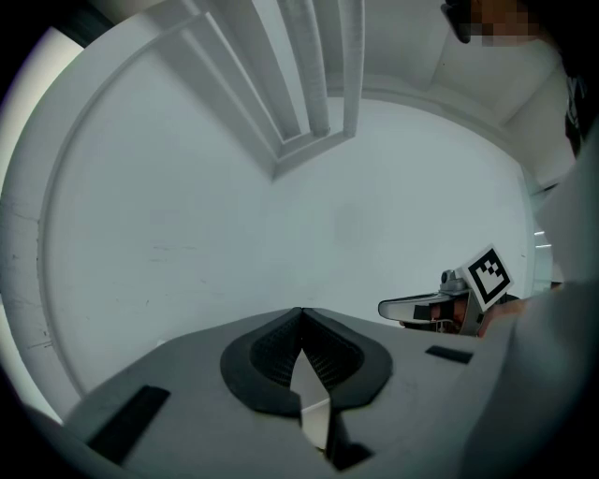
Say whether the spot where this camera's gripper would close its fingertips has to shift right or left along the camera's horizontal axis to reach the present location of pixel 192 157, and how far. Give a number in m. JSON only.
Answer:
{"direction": "left", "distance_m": 0.371}

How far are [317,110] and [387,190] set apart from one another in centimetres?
65.1

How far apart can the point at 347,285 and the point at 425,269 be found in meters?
0.464

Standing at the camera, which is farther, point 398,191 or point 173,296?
point 398,191

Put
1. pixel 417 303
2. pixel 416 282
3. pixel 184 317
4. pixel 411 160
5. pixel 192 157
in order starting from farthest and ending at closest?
pixel 411 160, pixel 416 282, pixel 184 317, pixel 192 157, pixel 417 303

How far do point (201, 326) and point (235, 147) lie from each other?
0.812m

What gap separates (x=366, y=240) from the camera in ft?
2.419

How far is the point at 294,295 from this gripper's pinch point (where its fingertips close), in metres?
0.735

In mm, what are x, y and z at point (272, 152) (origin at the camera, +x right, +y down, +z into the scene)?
(-187, -586, 864)

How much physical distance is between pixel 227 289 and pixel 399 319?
713 mm

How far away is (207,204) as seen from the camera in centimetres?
47.7

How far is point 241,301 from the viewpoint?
753 mm

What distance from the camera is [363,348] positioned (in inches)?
1.90

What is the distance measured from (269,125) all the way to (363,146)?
0.637m

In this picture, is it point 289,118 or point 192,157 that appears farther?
point 289,118

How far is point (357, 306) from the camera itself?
2.300 ft

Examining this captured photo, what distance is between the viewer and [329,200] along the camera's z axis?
81.5cm

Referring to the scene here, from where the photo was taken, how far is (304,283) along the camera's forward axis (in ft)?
2.577

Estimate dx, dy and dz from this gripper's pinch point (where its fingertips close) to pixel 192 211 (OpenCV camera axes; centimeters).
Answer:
(-38.6, -14.8, 30.9)

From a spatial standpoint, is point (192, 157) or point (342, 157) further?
point (342, 157)

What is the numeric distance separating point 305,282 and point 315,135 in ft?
3.305

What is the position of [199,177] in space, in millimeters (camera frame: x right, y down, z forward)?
(-358, -221, 418)

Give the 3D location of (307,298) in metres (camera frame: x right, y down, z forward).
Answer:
(0.040, 0.343, 0.771)

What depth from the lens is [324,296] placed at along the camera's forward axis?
751 millimetres

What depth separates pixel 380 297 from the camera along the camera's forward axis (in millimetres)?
678

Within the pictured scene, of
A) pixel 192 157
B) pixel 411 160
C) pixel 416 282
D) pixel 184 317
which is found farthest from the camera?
pixel 411 160

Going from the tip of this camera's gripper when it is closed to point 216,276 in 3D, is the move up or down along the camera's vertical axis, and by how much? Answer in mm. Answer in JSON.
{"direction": "down", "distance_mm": 115}
